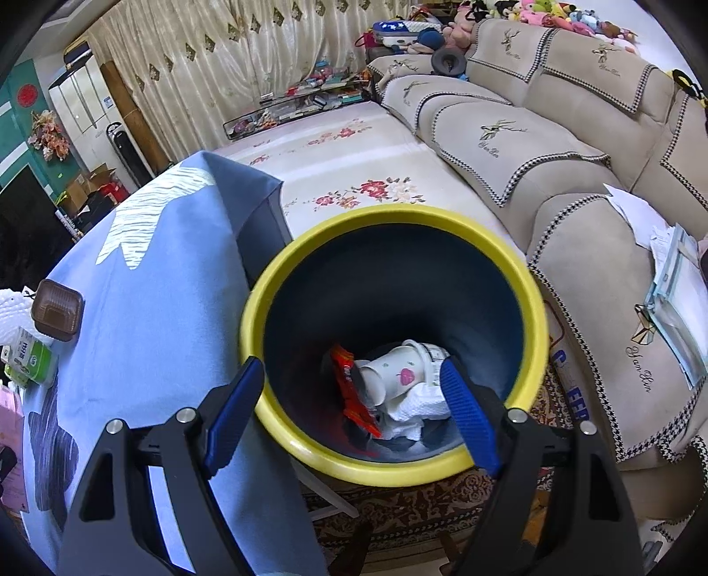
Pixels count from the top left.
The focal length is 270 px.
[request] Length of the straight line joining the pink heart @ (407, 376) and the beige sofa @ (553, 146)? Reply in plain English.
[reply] From the pink heart @ (407, 376) to the beige sofa @ (553, 146) it is 86.0 centimetres.
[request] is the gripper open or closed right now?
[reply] it's open
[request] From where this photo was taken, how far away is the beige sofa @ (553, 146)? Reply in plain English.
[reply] From the viewpoint of this photo, the beige sofa @ (553, 146) is 59.7 centimetres away.
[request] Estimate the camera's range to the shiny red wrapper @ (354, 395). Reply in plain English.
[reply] The distance from the camera to the shiny red wrapper @ (354, 395) comes out to 30.6 centimetres.
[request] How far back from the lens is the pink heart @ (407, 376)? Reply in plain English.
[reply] The pink heart @ (407, 376) has a depth from the camera of 31.8 centimetres.
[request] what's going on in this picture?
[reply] a gripper is held over a container with some trash in it, in a living room with a sofa and cloth-covered tables.
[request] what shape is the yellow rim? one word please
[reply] round
